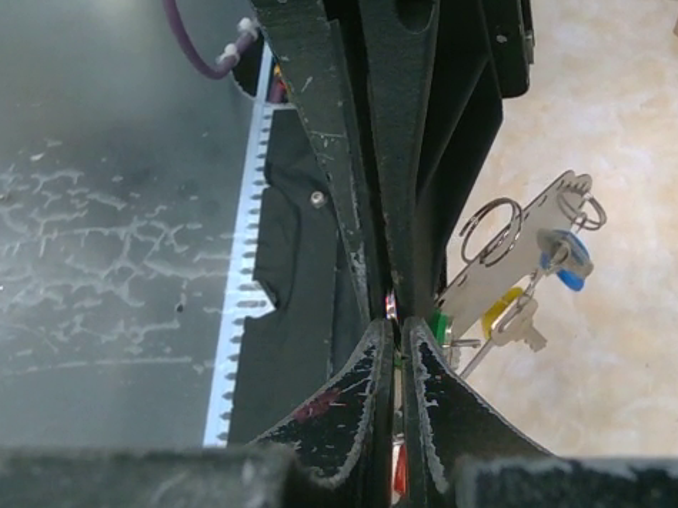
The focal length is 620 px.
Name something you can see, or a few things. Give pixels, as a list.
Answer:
- yellow-tagged key [503, 307]
- green tag [438, 327]
- blue-tagged key [570, 261]

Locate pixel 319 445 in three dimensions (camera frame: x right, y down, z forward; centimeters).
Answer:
(-0.2, 2.3, 7.6)

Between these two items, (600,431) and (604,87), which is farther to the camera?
(604,87)

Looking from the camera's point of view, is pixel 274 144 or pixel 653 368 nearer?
pixel 653 368

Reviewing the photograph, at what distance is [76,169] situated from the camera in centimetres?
45.0

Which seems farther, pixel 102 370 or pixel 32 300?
pixel 32 300

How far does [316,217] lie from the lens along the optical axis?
1.289 ft

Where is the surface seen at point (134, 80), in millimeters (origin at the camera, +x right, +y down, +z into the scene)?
(-150, -130, 480)

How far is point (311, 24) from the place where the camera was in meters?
0.13

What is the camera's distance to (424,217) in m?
0.15

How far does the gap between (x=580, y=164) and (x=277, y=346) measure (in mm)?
219

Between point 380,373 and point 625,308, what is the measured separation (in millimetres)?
276

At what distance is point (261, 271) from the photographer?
38.3cm

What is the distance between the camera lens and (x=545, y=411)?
0.32 meters

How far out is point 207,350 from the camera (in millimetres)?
368

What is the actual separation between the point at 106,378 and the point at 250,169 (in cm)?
15.6

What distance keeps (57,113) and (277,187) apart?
7.47 inches

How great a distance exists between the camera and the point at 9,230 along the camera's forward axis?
43.6 centimetres
